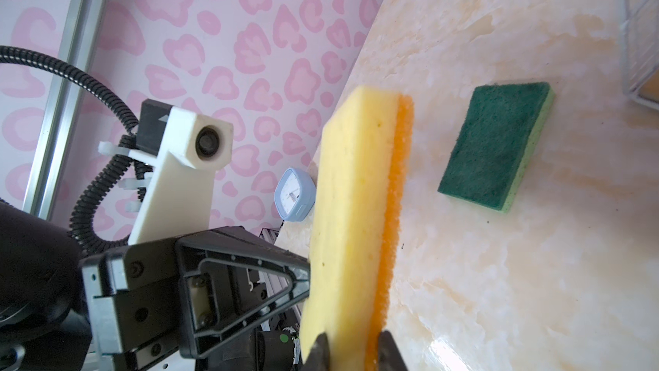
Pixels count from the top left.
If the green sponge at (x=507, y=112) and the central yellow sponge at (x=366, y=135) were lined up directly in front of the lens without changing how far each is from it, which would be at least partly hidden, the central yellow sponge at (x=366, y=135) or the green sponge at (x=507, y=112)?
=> the green sponge
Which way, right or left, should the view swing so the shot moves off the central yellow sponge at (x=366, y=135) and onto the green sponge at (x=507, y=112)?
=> right
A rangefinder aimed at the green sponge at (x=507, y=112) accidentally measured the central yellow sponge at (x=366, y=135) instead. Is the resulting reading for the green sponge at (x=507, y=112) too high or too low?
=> too low
